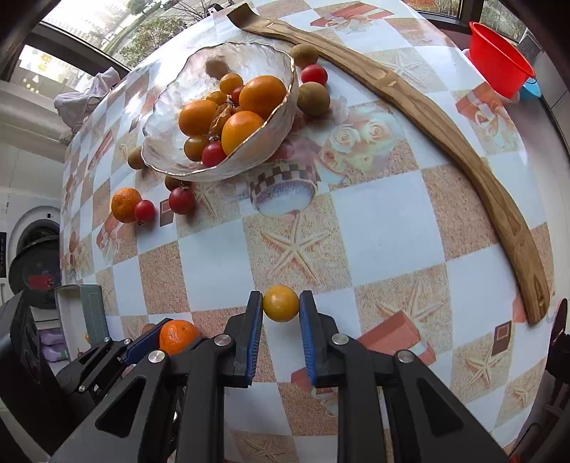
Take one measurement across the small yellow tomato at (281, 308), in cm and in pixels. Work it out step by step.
Physical span ≈ 2.1 cm
Opposite edges: (281, 284), (281, 322)
Span in pixels = 322 - 284 = 38 px
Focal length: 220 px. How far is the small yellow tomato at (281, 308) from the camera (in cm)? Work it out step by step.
Distance = focal length × physical span / span in pixels = 220 × 2.1 / 38 = 12.2 cm
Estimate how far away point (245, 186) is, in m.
0.160
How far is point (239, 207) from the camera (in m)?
0.160
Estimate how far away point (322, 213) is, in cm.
14.0
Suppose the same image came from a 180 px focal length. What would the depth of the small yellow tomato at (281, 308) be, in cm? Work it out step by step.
Distance = focal length × physical span / span in pixels = 180 × 2.1 / 38 = 9.9 cm
